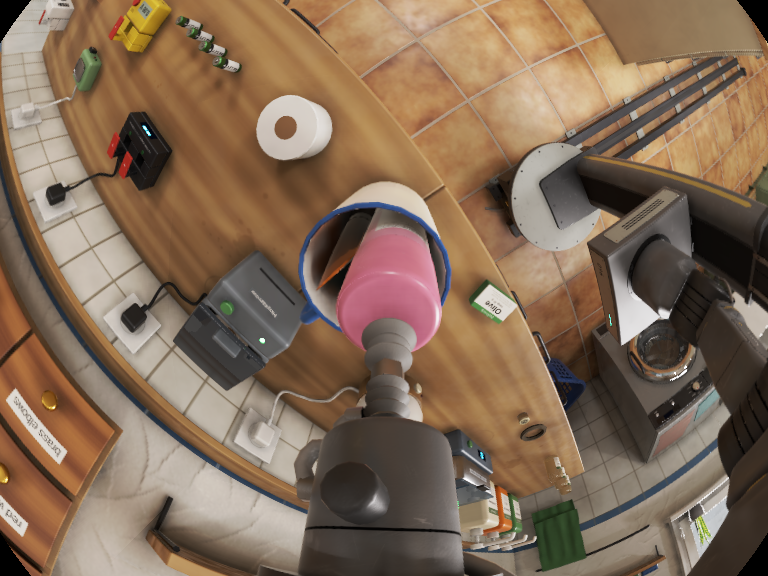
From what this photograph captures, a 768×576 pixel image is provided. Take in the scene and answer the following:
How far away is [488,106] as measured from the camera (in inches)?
36.46

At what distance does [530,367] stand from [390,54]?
121.2 cm

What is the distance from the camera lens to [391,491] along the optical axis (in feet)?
0.155

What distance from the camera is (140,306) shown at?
348 mm

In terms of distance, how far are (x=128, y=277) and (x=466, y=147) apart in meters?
1.212

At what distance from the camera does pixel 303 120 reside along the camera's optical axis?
0.232 m

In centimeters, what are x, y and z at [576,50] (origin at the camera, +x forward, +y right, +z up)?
(69.9, 89.5, 110.4)

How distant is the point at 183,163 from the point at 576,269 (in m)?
1.645

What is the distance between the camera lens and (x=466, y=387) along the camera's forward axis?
18.46 inches

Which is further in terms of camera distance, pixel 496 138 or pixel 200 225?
pixel 496 138

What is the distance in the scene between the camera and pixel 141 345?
32.2 cm

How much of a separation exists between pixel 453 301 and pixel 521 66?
117.5 centimetres

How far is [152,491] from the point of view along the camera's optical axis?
246mm

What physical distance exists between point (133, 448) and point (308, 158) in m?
0.539

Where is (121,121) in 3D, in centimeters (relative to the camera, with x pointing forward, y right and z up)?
(25.9, -46.5, 29.5)

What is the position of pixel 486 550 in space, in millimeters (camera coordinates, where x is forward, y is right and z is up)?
(854, 513, -1313)

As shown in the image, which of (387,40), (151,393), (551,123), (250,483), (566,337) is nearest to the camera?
(151,393)

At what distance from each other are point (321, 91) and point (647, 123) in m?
1.656

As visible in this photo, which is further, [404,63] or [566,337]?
[566,337]

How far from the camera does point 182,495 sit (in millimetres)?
286

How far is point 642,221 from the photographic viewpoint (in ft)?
1.224

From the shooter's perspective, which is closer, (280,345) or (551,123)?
(280,345)

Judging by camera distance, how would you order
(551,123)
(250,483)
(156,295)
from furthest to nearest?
1. (551,123)
2. (250,483)
3. (156,295)
